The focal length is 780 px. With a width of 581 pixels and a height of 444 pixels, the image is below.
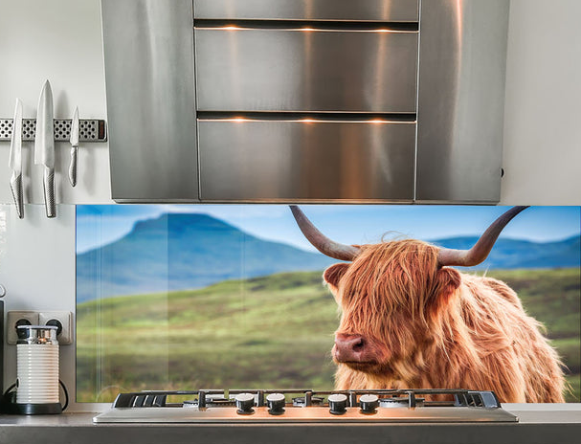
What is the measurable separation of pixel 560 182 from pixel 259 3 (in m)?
0.93

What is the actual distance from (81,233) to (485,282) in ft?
3.60

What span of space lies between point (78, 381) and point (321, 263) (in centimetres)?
71

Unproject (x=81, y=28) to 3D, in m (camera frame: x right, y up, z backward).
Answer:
(-0.56, 0.52, -2.16)

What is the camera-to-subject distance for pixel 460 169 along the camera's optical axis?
198cm

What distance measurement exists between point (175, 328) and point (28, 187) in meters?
0.55

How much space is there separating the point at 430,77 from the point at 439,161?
8.2 inches

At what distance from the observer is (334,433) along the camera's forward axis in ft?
4.82

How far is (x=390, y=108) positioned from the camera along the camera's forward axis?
195cm

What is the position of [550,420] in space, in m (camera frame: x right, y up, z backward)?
(0.54, -0.41, -1.57)

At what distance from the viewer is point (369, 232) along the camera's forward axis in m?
2.11

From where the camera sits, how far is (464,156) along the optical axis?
6.49ft

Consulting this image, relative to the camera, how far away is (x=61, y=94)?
2139mm

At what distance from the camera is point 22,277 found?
2101 millimetres

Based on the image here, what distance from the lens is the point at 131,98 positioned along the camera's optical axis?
77.2 inches

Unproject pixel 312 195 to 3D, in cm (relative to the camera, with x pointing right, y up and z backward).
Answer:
(6, 7, -199)

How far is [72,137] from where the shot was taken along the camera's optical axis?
208 cm

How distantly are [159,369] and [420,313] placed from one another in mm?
716
